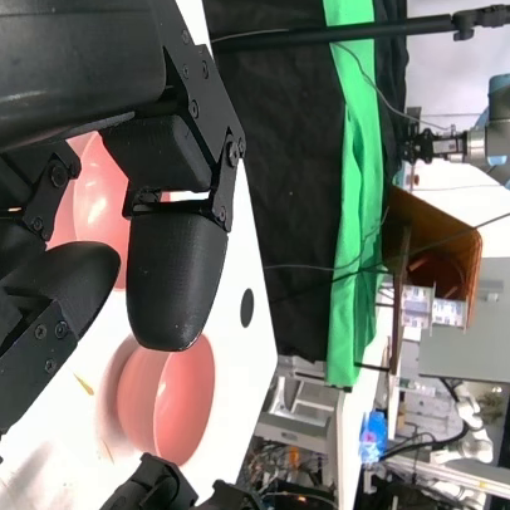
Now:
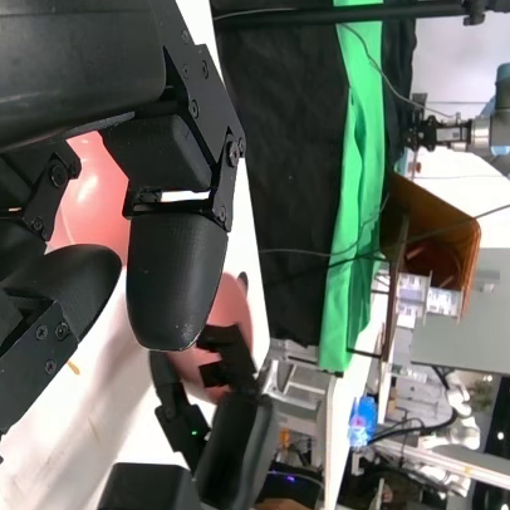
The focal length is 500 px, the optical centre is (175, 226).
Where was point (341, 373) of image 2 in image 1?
[349, 388]
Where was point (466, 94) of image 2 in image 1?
[460, 107]
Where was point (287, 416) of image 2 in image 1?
[296, 434]
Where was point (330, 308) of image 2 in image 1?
[336, 322]
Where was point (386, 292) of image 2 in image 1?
[390, 304]
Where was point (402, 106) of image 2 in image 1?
[397, 120]
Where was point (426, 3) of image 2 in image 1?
[416, 20]
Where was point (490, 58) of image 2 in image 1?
[481, 71]
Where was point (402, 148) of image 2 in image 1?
[400, 162]
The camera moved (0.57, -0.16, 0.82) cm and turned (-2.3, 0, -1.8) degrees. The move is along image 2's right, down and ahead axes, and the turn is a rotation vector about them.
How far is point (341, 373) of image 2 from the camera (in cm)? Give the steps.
Match in image 1: (349, 388)
Lens distortion: small
Corrected for the turn = (349, 388) rotated by (2.3, 0, 1.8) degrees = (342, 371)
Disparity in y = 371 - 373 = -2 px, too small to triangulate
Depth ≈ 110.7 cm
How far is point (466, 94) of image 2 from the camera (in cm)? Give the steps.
Match in image 1: (460, 107)
Lens distortion: small
Corrected for the turn = (460, 107) rotated by (2.3, 0, 1.8) degrees = (467, 95)
Disparity in x = 467 - 466 = 1 px, too small to triangulate
Depth ≈ 162.5 cm
